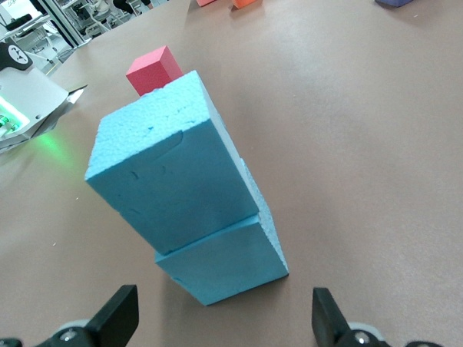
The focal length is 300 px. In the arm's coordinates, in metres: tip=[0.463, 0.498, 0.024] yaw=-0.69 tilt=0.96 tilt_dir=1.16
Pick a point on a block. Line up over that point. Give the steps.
Block: at (156, 68)
Going straight down, the gripper lands at: (249, 314)
Gap right in the picture ≈ -0.113 m
Gap up in the picture ≈ 0.343 m
Picture right, in the arm's axes = (cos(yaw), sin(yaw)) = (cos(-0.69), sin(-0.69)) = (0.771, -0.637)
Picture up, in the arm's axes = (-sin(yaw), cos(yaw)) = (0.637, 0.771)
Move = gap right × picture right + gap up × picture up = -0.113 × (0.771, -0.637) + 0.343 × (0.637, 0.771) = (0.131, 0.336) m
New position = tip + move = (0.463, 0.498) + (0.131, 0.336) = (0.594, 0.834) m
Distance to move = √(0.131² + 0.336²) = 0.361 m
Lined up before moving (within 0.02 m)? 0.361 ≥ 0.02, so no
